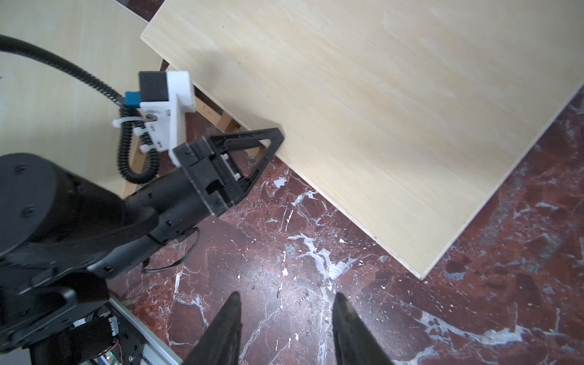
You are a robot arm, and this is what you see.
Wrist camera view: which way, up or down, to aim the gripper at the thin wooden board at [412, 96]?

Up

how far do the fingers have to go forward to get to the thin wooden board at [412, 96]

16.8 cm

How far sideways must you move the gripper to be aligned with the thin wooden board at [412, 96]?

13.1 cm to the right

